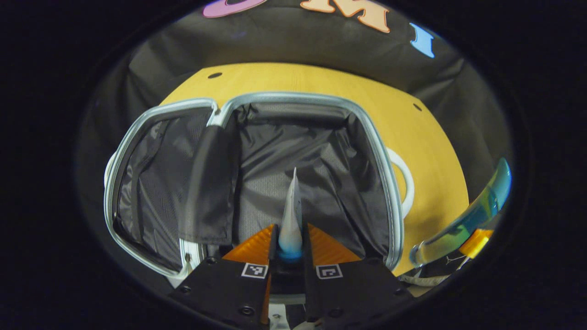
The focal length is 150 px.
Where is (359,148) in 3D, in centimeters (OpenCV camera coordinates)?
(10.8, -3.6, 21.9)

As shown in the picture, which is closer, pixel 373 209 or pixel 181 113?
pixel 373 209

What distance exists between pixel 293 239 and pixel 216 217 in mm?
98

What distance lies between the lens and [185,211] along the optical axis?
116 millimetres

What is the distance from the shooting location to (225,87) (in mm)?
334

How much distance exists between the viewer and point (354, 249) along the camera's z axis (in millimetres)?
166

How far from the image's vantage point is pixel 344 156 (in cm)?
24.7

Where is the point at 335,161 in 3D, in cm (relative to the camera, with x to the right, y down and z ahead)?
(7.3, -1.3, 24.2)

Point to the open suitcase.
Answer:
[257,98]

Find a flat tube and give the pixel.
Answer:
[291, 215]

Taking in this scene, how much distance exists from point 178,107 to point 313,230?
1.040 feet

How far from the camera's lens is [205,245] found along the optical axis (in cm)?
11.4

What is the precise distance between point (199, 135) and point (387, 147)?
0.38m

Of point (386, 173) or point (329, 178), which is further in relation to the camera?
point (329, 178)

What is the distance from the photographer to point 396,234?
0.12 meters

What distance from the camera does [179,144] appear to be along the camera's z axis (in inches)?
7.45

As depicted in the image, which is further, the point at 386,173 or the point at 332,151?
the point at 332,151

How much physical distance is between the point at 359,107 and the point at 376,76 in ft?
1.56

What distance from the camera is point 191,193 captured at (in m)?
0.13
